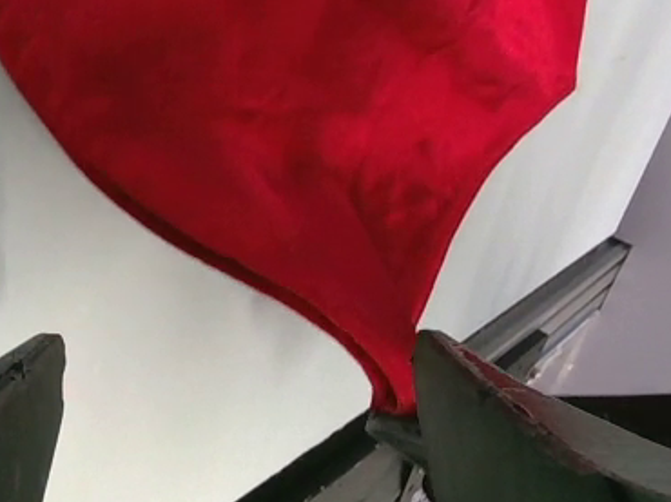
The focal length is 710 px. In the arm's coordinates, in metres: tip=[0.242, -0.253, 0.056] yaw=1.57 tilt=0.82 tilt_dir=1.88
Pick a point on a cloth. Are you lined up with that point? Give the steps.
Cloth: at (287, 31)
Where the gripper would land if lowered vertically: (94, 249)
Error right in the picture ≈ 0.066 m
Error up in the picture ≈ 0.039 m
Picture right, in the arm's axes = (cos(yaw), sin(yaw)) = (cos(1.57), sin(1.57)) = (0.001, 1.000)
Picture up, in the arm's axes = (-sin(yaw), cos(yaw)) = (-1.000, 0.001)
Move = error right * picture right + error up * picture up = 0.066 * (0.001, 1.000) + 0.039 * (-1.000, 0.001) = (-0.039, 0.066) m
Target = tip + move = (0.242, -0.253) + (-0.039, 0.066) = (0.203, -0.187) m
Distance to move = sqrt((-0.039)^2 + 0.066^2) = 0.077 m
Lined up (within 0.02 m)? 0.077 >= 0.02, so no
